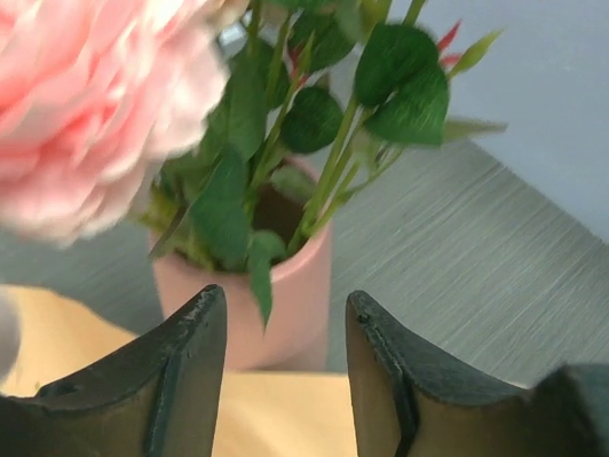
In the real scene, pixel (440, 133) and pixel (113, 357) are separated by 0.117 m, point to point.
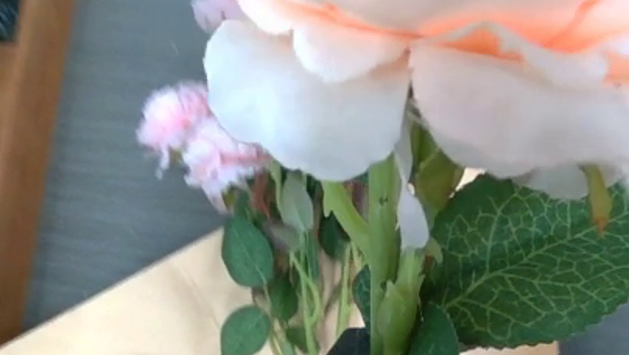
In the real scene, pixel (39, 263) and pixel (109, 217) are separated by 0.071 m, point to point.
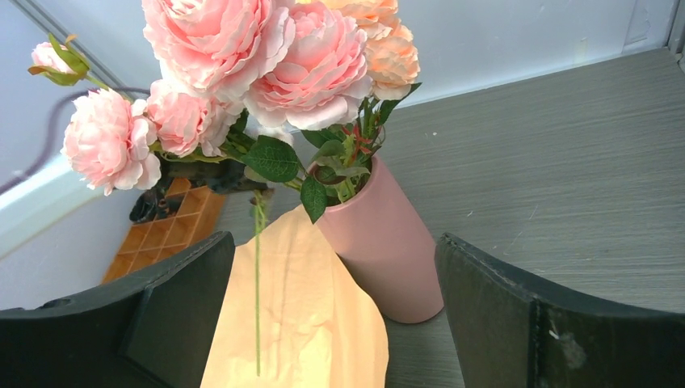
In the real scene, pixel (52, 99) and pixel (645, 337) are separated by 1.060 m, point to point.
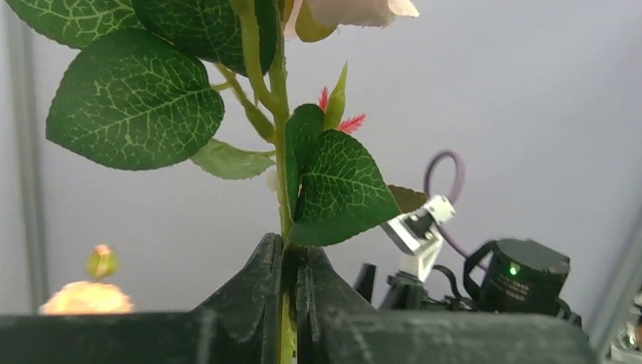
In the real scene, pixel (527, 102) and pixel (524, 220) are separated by 0.212 m, point to point.
